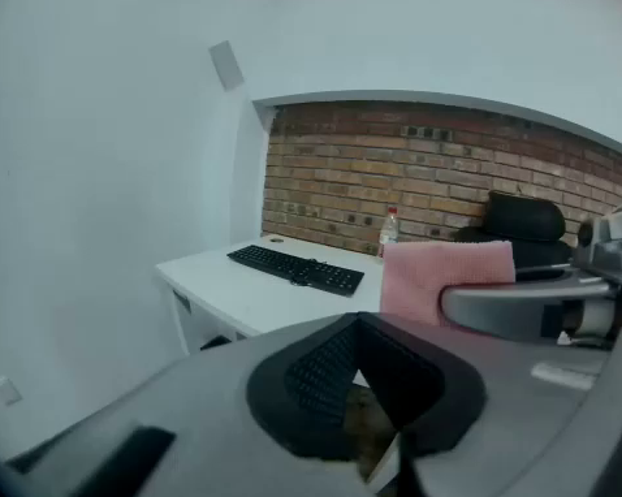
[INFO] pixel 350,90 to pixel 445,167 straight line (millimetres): 492
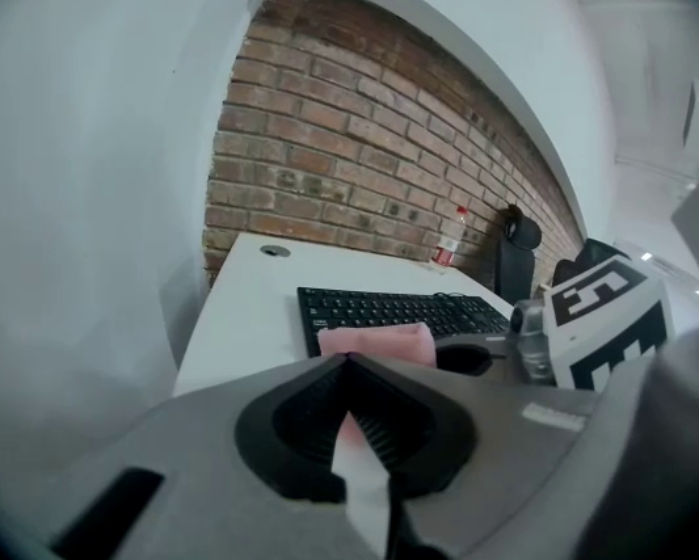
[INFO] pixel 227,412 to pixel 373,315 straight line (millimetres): 216
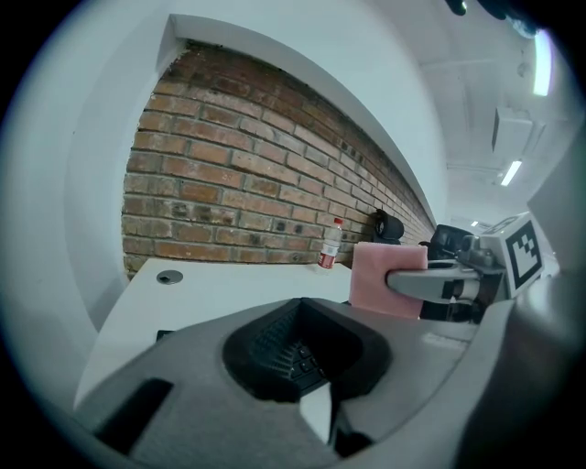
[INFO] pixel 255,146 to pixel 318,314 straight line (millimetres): 460
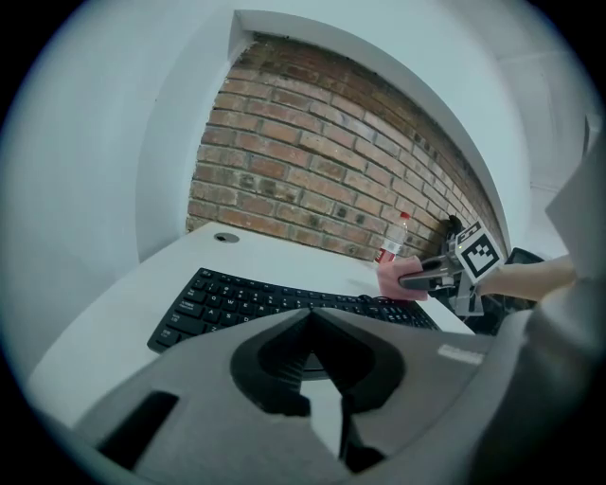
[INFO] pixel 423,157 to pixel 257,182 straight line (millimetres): 673
